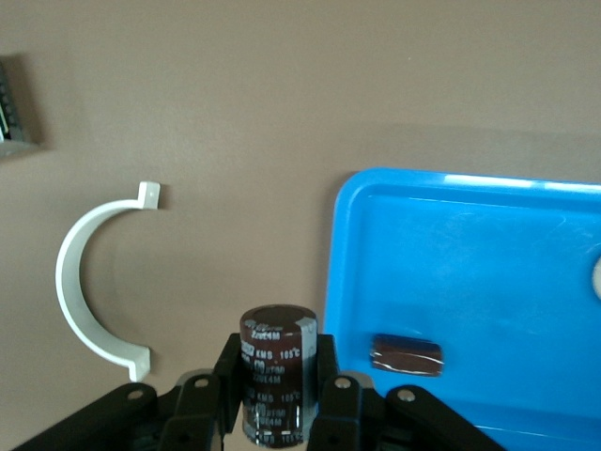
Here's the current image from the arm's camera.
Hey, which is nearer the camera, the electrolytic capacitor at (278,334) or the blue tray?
The electrolytic capacitor

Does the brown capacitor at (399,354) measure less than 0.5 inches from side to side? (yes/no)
No

